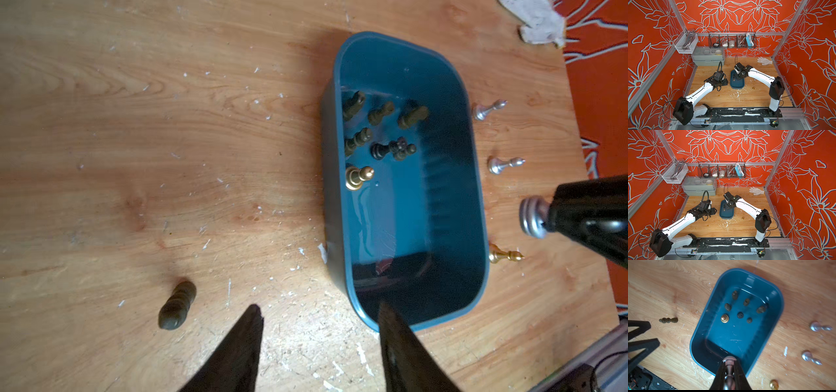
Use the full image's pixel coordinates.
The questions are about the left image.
(1) Identify whichever of the bench at <526, 294> and the tub at <389, 209> lies farther from the camera.
Solution: bench
(2) How far back from the lens is the surface at <208, 181> in metres?
Solution: 0.193
(3) Camera-wise, the surface at <229, 241> or the surface at <507, 147>, which is closer?
Solution: surface at <229, 241>
(4) Which sits in front relative to the camera, the surface at <544, 317> or the surface at <128, 253>?
Solution: surface at <128, 253>
(5) Estimate the true distance between the tub at <389, 209> and the bench at <526, 294>. (Unit: metres)
Solution: 0.293
(6) For the log: distance between the surface at <544, 317> and the surface at <208, 181> in metres?
Solution: 0.532
(7) the depth at the surface at <452, 35> in metres?
Solution: 0.349
